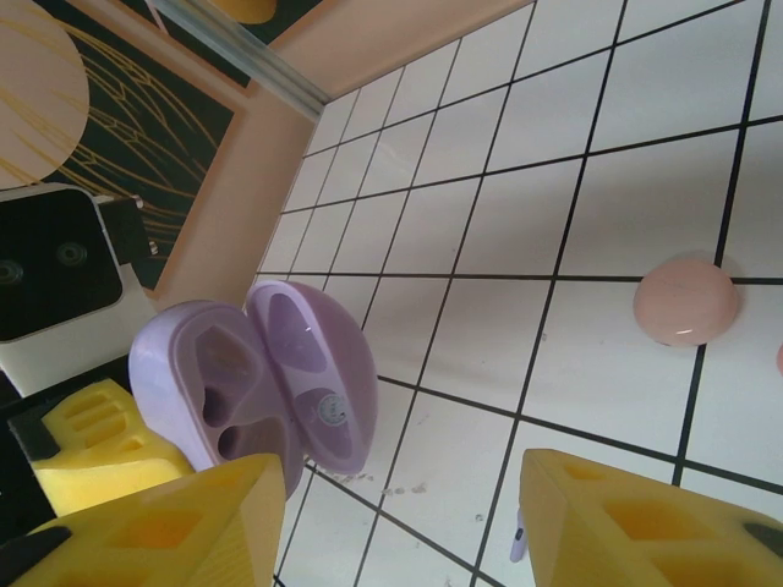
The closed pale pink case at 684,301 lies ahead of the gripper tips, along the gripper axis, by 15.8 centimetres.
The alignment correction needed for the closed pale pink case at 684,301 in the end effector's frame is 15.2 centimetres right and 4.2 centimetres down.
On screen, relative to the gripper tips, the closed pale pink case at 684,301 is higher.
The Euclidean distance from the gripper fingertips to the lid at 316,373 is 2.9 centimetres.
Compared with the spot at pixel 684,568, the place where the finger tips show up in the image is higher.
